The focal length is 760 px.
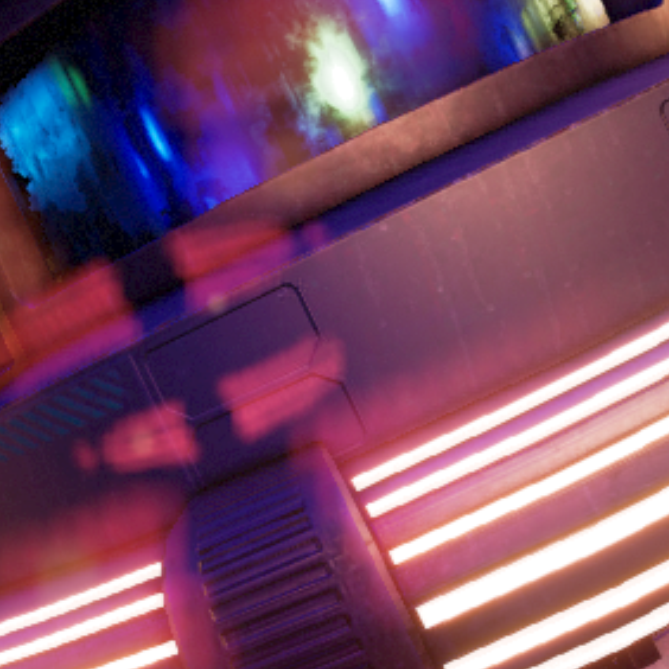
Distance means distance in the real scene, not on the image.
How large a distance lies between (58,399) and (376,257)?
1.20 meters

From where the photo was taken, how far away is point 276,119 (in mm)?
3193

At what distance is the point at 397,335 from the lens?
2.53m

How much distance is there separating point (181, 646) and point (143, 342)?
105 centimetres

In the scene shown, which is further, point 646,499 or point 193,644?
point 646,499

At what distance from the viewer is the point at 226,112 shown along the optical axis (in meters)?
3.18

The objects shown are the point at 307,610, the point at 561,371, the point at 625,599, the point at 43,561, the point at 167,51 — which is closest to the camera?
the point at 307,610

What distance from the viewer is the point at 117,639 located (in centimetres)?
198

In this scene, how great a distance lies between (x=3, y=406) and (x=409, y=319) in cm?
148

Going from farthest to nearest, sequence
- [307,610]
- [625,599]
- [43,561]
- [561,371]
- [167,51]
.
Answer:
[167,51] > [43,561] > [561,371] > [625,599] > [307,610]

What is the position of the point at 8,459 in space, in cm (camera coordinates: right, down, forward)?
(-123, 47, 266)

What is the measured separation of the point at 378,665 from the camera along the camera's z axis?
1832 mm

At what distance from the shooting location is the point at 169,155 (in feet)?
10.4

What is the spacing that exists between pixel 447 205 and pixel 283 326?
64 centimetres

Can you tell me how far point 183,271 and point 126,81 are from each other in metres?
0.88

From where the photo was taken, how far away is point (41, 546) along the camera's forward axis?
2.69 meters

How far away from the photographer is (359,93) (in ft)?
10.7

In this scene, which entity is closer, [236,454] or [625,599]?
[625,599]

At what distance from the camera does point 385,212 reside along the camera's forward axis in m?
2.56

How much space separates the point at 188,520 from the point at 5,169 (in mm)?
2103

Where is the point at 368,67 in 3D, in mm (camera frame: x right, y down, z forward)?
(109, -1098, 3276)

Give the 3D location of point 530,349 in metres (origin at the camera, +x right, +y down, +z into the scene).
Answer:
(0.59, 0.06, 2.58)

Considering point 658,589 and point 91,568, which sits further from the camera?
point 91,568
